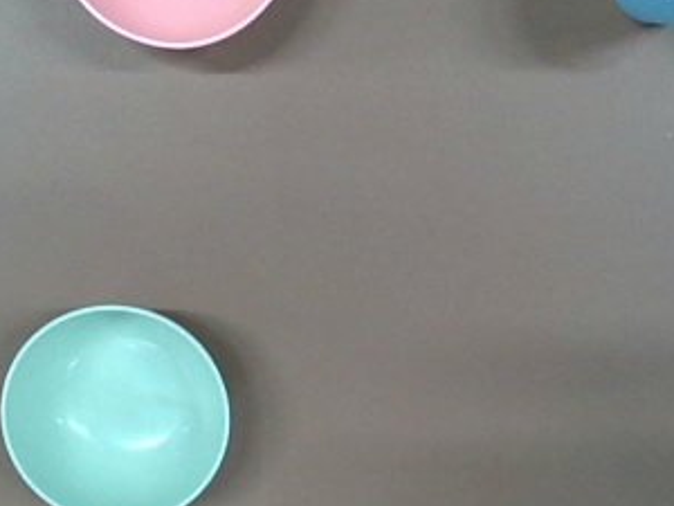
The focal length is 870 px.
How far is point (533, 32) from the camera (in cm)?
52.9
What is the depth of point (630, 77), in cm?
53.3
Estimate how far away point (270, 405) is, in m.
0.566
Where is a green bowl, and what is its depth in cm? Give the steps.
Pixel: (115, 401)
Edge pixels: (1, 416), (228, 416)
Size in the image = 228 − 1 = 227 px
Physical size ≈ 13.6 cm
Distance = focal length × physical size ÷ size in the image = 870 × 13.6 ÷ 227 = 52.1 cm
